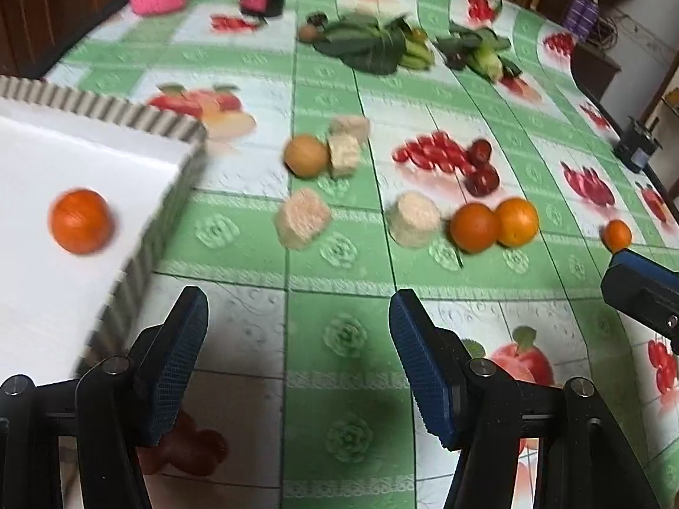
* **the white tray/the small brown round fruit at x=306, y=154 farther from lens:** small brown round fruit
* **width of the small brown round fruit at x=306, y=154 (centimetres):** 2.7
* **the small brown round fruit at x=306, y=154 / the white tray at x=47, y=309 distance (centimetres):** 16.8
